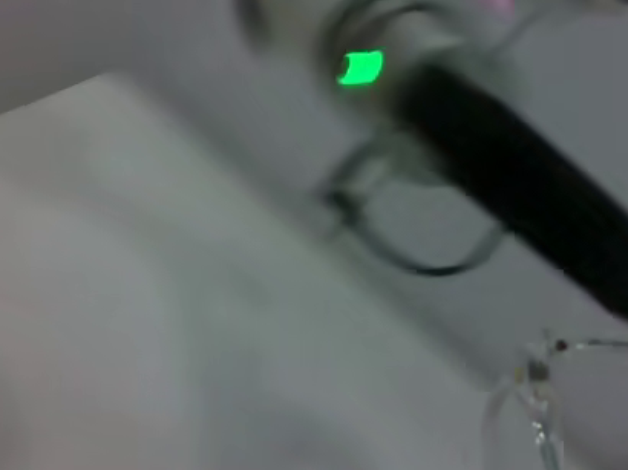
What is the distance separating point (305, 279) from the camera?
0.666 m

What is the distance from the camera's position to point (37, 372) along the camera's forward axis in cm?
40.3

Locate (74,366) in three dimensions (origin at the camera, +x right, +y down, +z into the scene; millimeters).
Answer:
(-106, 59, 422)

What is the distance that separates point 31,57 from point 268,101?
0.639ft

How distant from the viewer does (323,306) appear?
0.654 meters

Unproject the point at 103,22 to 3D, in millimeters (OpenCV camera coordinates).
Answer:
(-166, -169, 755)

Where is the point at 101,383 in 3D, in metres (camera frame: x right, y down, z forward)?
(-0.095, 0.067, 0.425)

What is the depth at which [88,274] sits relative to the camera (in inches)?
19.00

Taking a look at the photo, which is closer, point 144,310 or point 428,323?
point 144,310

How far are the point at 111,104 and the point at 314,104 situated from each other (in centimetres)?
16.9

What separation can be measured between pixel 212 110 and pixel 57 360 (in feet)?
1.248

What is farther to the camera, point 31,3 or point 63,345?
point 31,3

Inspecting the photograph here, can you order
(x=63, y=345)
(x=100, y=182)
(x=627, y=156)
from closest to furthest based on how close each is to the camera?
(x=63, y=345)
(x=100, y=182)
(x=627, y=156)

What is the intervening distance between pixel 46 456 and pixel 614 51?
523 mm

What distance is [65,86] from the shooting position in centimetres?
77.7

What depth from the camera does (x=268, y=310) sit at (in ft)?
1.940

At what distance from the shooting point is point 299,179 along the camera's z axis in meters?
0.771

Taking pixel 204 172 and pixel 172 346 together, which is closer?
pixel 172 346

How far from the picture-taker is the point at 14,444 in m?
0.365

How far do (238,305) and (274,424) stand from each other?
0.312 ft

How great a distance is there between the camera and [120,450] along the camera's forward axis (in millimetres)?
400

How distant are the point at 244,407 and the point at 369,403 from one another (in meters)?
0.128

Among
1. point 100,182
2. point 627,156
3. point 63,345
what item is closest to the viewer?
point 63,345
